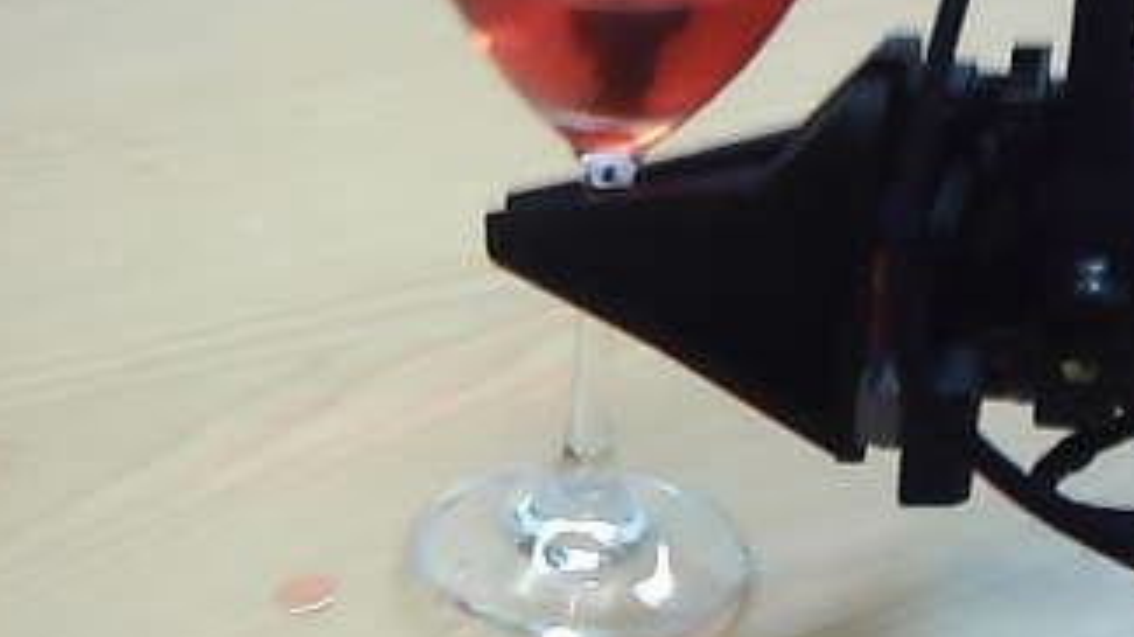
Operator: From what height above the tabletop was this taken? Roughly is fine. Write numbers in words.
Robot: eight inches
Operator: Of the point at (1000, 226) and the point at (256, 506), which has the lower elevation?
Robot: the point at (256, 506)
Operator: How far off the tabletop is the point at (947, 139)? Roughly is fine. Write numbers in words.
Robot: five inches
